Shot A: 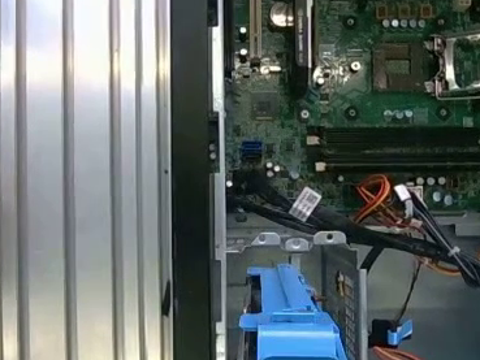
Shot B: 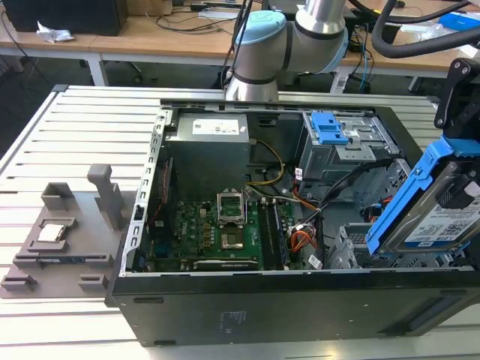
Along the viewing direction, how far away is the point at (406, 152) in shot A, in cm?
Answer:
40.8 cm.
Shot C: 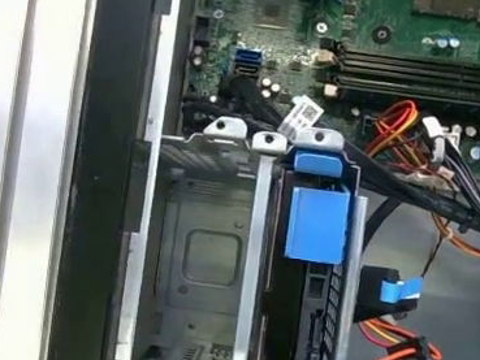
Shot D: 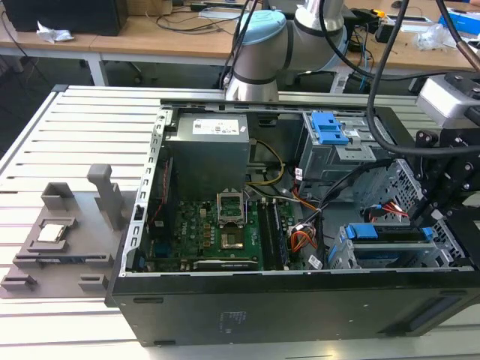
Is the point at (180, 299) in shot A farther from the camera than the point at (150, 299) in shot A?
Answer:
No.
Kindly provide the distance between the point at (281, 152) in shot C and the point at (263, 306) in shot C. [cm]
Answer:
5.7 cm.
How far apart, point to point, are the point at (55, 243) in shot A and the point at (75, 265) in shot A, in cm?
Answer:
2.5 cm.
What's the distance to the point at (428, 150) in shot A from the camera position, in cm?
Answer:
40.8 cm.
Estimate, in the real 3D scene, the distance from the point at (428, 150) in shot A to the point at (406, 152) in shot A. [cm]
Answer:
1.8 cm.
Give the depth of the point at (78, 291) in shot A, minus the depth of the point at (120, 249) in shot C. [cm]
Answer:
25.7 cm.
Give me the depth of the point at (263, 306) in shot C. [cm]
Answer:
19.0 cm.
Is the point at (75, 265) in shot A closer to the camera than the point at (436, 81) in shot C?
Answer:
No.
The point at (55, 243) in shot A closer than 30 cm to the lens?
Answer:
No.
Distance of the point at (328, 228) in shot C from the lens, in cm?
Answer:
18.6 cm.
